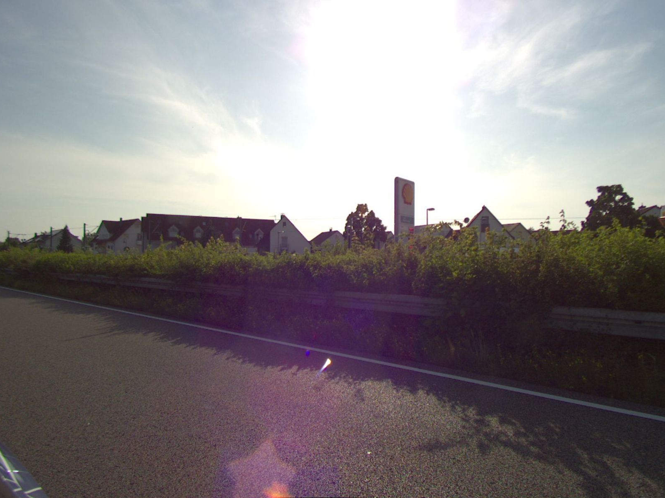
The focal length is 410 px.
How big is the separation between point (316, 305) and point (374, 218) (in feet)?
154

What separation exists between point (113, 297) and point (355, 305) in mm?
9010

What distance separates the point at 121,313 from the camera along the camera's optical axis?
10.5 m

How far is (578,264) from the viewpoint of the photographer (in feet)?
16.8

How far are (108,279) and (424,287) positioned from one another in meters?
12.4

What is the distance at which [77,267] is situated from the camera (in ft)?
53.7

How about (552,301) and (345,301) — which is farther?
(345,301)

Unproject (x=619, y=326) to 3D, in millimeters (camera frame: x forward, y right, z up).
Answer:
(4774, 3280, -858)

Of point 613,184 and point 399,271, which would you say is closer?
point 399,271

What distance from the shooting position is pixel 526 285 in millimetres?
5592

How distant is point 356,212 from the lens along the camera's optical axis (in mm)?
54744

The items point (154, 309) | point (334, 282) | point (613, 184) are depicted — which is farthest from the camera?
point (613, 184)

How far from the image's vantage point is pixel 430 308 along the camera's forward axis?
6.33 meters

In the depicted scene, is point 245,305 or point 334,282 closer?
point 334,282

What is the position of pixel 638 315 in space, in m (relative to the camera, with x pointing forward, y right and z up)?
(4.69, 3.43, -0.72)

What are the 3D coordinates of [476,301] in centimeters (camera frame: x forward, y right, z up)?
(579, 201, -72)

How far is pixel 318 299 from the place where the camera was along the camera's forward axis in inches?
307

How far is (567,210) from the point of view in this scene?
5.42 meters

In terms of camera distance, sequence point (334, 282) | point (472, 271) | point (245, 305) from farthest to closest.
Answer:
point (245, 305), point (334, 282), point (472, 271)

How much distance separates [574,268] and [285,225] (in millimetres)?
71450

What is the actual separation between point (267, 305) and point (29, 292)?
14277 mm

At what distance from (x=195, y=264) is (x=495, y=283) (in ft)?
25.1

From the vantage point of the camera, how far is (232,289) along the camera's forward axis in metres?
9.63
